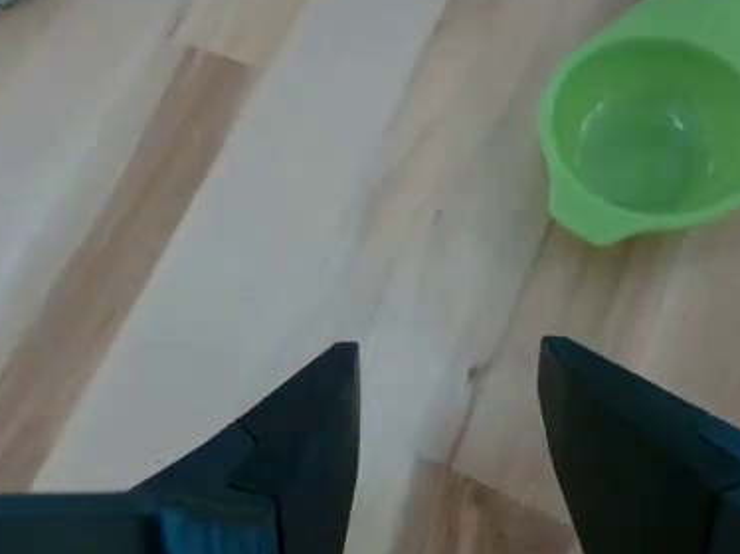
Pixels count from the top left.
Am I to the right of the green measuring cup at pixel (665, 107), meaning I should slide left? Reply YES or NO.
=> NO.
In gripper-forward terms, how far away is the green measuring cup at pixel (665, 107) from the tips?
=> Around 0.071 m to go.
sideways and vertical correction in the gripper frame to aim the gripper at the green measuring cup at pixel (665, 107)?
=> You'd move 0.061 m right and 0.035 m up.
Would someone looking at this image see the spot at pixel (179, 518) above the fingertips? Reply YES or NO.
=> NO.
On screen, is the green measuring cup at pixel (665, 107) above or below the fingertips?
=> In the image, the green measuring cup at pixel (665, 107) is above the fingertips.
